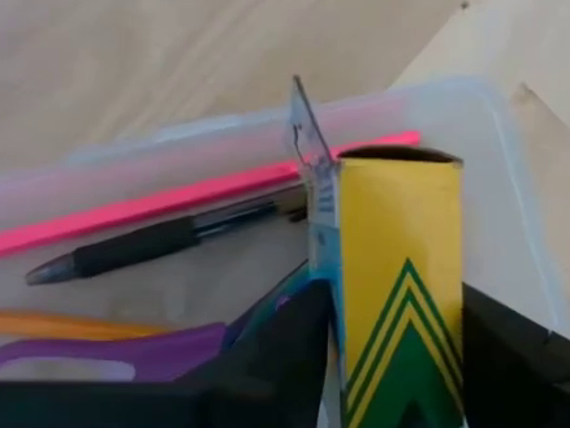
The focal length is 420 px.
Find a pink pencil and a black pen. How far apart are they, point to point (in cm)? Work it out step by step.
Pink pencil: at (20, 238), depth ≈ 13.7 cm
Black pen: at (171, 237), depth ≈ 14.4 cm
Offset across the image ≈ 4.7 cm
Depth offset = 14.4 - 13.7 = 0.7 cm
Distance = sqrt(offset across the image^2 + depth offset^2) = sqrt(4.7^2 + 0.7^2) = 4.8 cm
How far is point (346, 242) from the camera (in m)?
0.08
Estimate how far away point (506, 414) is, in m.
0.07
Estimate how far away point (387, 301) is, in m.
0.08
